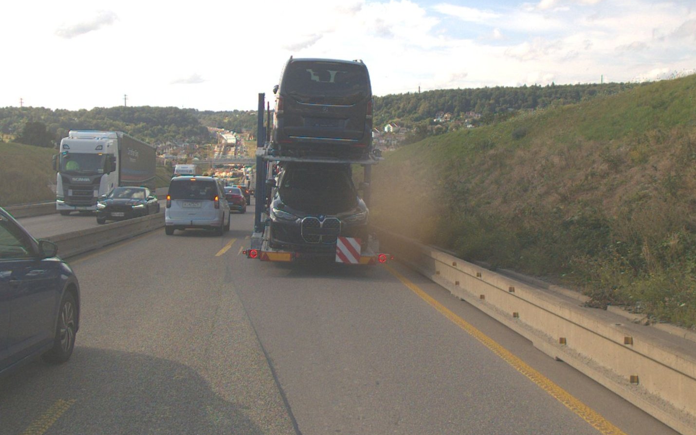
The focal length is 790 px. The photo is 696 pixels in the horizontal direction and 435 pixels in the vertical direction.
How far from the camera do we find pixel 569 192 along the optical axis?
2576 cm

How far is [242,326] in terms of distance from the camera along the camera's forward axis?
8.87m

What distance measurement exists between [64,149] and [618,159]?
81.9 feet

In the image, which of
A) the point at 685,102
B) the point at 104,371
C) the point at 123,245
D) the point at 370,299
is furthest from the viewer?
the point at 685,102

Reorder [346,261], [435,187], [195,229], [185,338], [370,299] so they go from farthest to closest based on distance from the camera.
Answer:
[435,187], [195,229], [346,261], [370,299], [185,338]

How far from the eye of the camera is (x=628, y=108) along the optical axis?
112ft

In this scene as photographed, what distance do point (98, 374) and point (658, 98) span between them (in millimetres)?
29223

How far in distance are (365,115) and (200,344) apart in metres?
7.27

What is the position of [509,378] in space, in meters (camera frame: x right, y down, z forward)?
(1.37, 1.30, 6.80)

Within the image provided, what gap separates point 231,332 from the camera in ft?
27.9

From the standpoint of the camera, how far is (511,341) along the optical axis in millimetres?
8464

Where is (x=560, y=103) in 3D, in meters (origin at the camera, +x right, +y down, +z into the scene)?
(11.99, -6.13, 44.82)

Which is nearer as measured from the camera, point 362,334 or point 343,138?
point 362,334

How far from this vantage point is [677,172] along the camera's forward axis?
2221 centimetres

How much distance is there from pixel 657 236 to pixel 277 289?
5.89 meters

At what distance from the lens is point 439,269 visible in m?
13.4

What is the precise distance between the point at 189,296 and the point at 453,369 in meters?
5.43

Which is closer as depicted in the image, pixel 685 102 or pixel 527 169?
pixel 685 102

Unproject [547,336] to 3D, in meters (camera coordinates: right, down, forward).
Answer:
(1.98, 1.13, 7.95)

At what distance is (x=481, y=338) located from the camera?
8483 mm

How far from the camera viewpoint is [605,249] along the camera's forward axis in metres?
13.0

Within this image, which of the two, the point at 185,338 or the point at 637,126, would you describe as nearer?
the point at 185,338

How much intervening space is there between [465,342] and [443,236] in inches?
533
